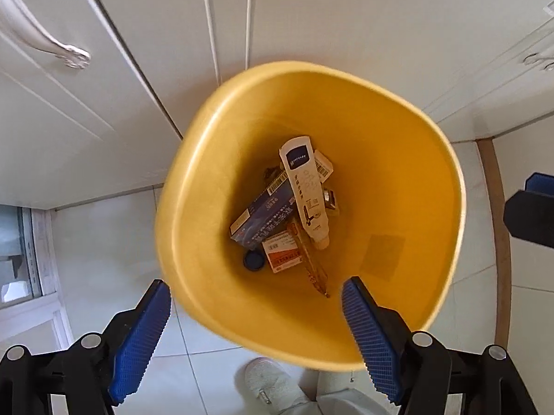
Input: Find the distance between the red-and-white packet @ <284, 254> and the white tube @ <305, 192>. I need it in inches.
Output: Straight line: 3.7 inches.
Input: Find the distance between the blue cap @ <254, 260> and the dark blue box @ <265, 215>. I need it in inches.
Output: Straight line: 2.8 inches.
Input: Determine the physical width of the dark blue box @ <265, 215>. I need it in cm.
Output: Close to 4.9 centimetres.
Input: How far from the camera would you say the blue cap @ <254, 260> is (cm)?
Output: 38.5 centimetres from the camera.
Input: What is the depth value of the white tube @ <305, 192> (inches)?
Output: Its depth is about 13.4 inches.
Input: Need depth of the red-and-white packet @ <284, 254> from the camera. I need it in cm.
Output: Roughly 38.1 centimetres from the viewpoint.
